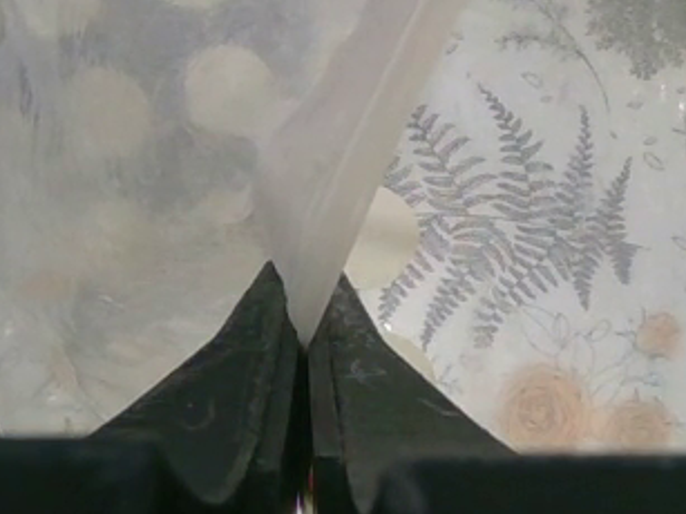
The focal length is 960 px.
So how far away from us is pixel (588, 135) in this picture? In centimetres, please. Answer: 37.0
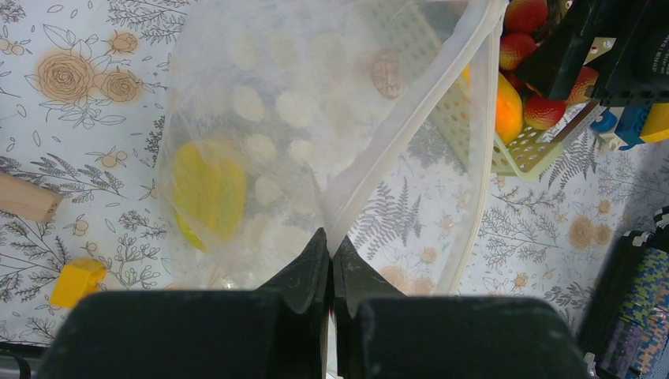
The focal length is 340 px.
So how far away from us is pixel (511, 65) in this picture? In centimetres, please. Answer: 34.7
